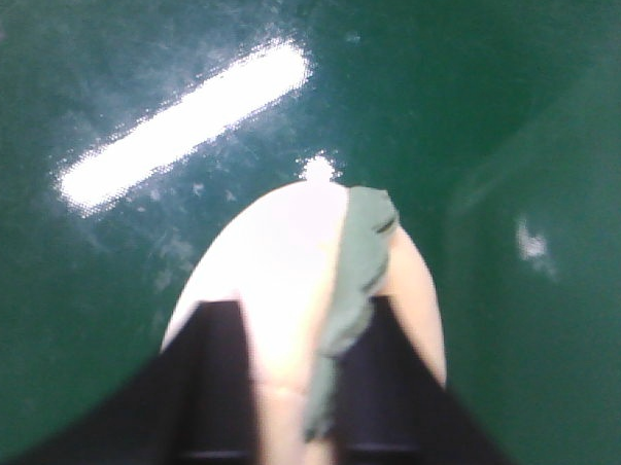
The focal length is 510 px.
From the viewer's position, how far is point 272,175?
183 mm

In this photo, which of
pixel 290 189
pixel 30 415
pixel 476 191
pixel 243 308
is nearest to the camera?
pixel 243 308

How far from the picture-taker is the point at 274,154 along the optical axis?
0.607 ft

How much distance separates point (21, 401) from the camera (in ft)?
0.537

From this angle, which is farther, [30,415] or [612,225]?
[612,225]

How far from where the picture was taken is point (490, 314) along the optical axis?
0.605 ft

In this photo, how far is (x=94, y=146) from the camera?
18.2cm

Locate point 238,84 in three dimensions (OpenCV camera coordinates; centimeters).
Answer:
(-2.7, -5.6, 19.0)

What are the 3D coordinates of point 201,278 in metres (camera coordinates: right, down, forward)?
(-0.029, 0.012, 0.133)

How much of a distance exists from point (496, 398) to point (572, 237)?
0.065 metres

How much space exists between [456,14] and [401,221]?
0.089 m

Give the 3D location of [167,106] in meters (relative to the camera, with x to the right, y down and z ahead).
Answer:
(-0.054, -0.047, 0.187)

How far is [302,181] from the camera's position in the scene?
0.183m

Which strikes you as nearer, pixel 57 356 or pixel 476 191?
pixel 57 356

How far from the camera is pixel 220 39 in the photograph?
0.194 metres

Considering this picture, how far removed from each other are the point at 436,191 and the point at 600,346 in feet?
0.260

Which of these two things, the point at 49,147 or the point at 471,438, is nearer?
the point at 471,438

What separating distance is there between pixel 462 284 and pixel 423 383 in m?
0.109

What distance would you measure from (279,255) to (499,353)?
0.098 m

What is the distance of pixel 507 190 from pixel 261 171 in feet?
0.293

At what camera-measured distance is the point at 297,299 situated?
0.116m

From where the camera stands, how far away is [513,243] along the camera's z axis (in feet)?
0.623

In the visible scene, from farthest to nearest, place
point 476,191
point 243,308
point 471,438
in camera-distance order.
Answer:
point 476,191 → point 243,308 → point 471,438
